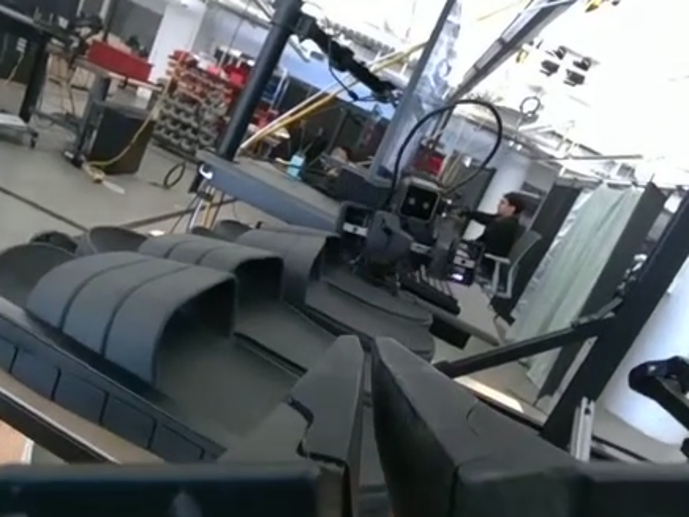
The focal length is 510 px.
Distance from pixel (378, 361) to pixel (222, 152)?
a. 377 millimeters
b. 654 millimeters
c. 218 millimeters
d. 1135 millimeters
d
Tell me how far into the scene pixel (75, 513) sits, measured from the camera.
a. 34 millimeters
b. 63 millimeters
a
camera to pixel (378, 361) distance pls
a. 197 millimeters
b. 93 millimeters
b
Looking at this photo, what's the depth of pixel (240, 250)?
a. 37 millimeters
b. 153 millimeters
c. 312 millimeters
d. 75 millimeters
c
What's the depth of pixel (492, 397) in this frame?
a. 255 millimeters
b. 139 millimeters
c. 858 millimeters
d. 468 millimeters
c
